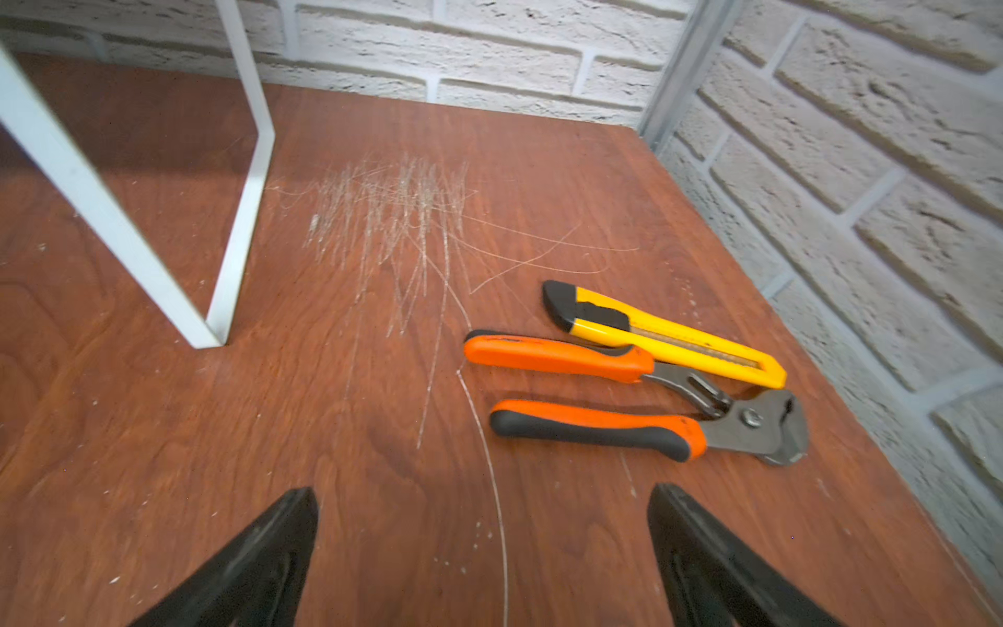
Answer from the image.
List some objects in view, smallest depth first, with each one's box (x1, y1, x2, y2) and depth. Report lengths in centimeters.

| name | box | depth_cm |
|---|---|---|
| orange pliers | [464, 330, 808, 465] | 20.0 |
| yellow utility knife | [543, 280, 786, 389] | 21.7 |
| white metal frame | [638, 0, 745, 154] | 37.3 |

